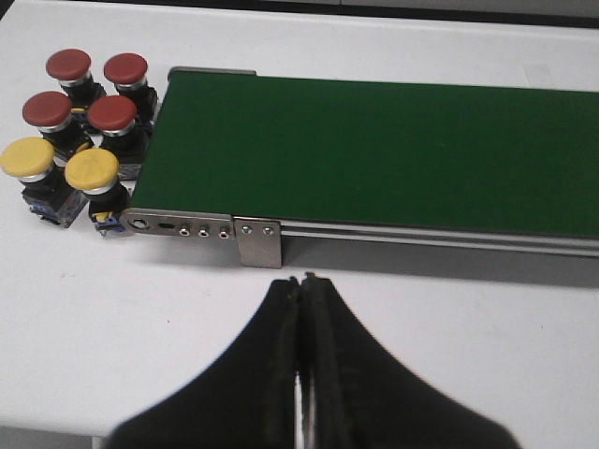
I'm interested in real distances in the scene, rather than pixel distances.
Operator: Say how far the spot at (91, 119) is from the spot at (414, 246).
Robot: 0.285 metres
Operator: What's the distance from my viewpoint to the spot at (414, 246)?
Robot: 0.394 metres
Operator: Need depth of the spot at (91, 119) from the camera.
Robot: 0.369 metres
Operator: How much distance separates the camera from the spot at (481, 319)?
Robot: 0.357 metres
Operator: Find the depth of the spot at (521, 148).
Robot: 0.365 metres
